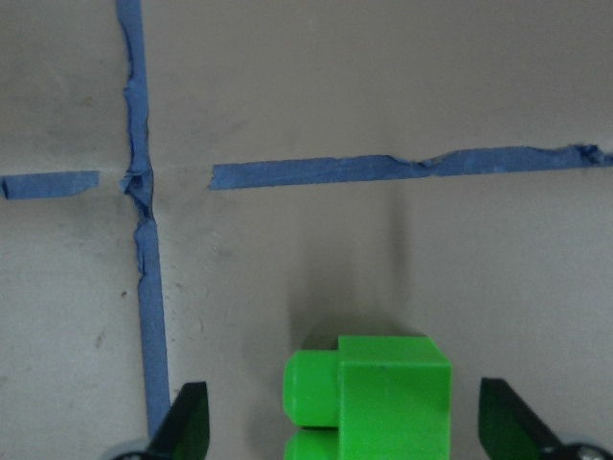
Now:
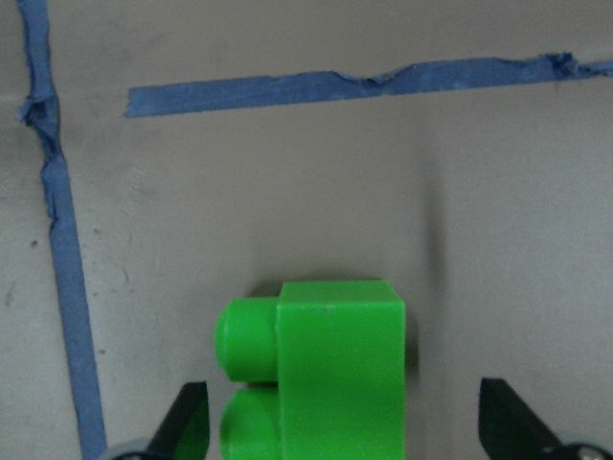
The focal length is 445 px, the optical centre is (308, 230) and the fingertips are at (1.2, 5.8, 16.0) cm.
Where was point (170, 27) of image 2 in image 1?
[251, 114]
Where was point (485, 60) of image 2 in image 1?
[520, 149]
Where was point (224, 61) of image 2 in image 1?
[296, 145]
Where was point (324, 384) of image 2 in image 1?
[380, 432]
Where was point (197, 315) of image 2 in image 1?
[261, 362]
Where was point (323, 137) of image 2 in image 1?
[377, 211]
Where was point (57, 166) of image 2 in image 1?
[149, 228]
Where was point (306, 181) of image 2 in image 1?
[362, 248]
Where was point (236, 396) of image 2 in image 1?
[297, 437]
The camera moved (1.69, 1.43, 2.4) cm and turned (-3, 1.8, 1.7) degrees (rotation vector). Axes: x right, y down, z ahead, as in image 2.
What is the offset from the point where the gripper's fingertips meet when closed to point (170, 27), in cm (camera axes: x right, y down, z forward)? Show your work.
Same point in image 1: (251, 114)
Lens distortion: small
Without the rotation = (251, 114) rotated by (3, -1.8, -1.7) degrees = (232, 90)
Disparity in y = 90 - 27 = 63 px
Pixels from centre = 90 - 230 = -140 px
Depth = (focal length × move down - pixels from centre × move ahead) / disparity = (445 × 1.43 - (-140) × 2.4) / 63 = (636.35 - (-336)) / 63 = 972.35 / 63 = 15.4 cm
Right of the camera = (x - centre x) × depth / focal length = (170 - 308) × 15.4 / 445 = -4.8 cm
Down from the camera = (y - centre y) × depth / focal length = (27 - 230) × 15.4 / 445 = -7.0 cm
From the fingertips = (right, down, depth) - fingertips = (-4.8, -7.0, 15.4) - (1.2, 5.8, 16.0) = (-6.0, -12.8, -0.6) cm
Between the fingers? no
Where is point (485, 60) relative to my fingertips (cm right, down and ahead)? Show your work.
Same point in image 1: (520, 149)
Lens distortion: small
Without the rotation = (520, 149) rotated by (3, -1.8, -1.7) degrees = (503, 120)
Disparity in y = 120 - 60 = 60 px
Pixels from centre = 120 - 230 = -110 px
Depth = (focal length × move down - pixels from centre × move ahead) / disparity = (445 × 1.43 - (-110) × 2.4) / 60 = (636.35 - (-264)) / 60 = 900.35 / 60 = 15.0 cm
Right of the camera = (x - centre x) × depth / focal length = (485 - 308) × 15.0 / 445 = 6.0 cm
Down from the camera = (y - centre y) × depth / focal length = (60 - 230) × 15.0 / 445 = -5.7 cm
From the fingertips = (right, down, depth) - fingertips = (6.0, -5.7, 15.0) - (1.2, 5.8, 16.0) = (4.8, -11.5, -1.0) cm
Between the fingers? no
